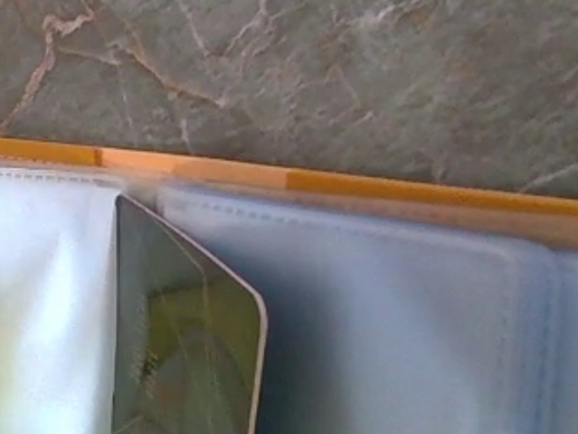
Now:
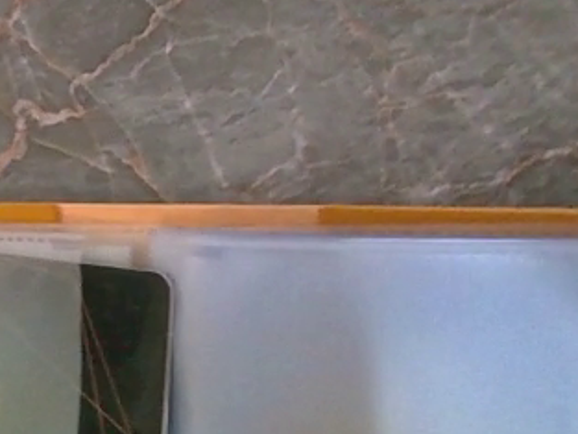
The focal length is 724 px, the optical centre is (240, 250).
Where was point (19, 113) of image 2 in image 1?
[47, 28]
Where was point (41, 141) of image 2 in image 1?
[65, 49]
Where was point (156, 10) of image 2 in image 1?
out of view
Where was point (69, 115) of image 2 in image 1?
[83, 20]
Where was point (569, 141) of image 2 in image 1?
out of view
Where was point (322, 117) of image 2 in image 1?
out of view
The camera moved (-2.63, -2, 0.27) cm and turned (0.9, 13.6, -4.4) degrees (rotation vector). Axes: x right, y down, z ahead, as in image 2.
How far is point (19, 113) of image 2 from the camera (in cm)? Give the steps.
In image 1: (47, 28)
Lens distortion: small
Corrected for the turn = (47, 28) rotated by (-0.9, -13.6, 4.4) degrees = (-132, -3)
Disparity in x = -132 − 19 = -151 px
Pixels from centre = -132 − 240 = -372 px
Depth = (focal length × move right − pixels from centre × move ahead) ÷ disparity = (724 × (-2.63) − (-372) × 0.27) ÷ (-151) = (-1904.12 − (-100.44)) ÷ (-151) = -1803.68 ÷ (-151) = 11.9 cm
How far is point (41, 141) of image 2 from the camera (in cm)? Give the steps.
In image 1: (65, 49)
Lens distortion: small
Corrected for the turn = (65, 49) rotated by (-0.9, -13.6, 4.4) degrees = (-113, 23)
Disparity in x = -113 − 41 = -154 px
Pixels from centre = -113 − 240 = -353 px
Depth = (focal length × move right − pixels from centre × move ahead) ÷ disparity = (724 × (-2.63) − (-353) × 0.27) ÷ (-154) = (-1904.12 − (-95.31)) ÷ (-154) = -1808.81 ÷ (-154) = 11.7 cm
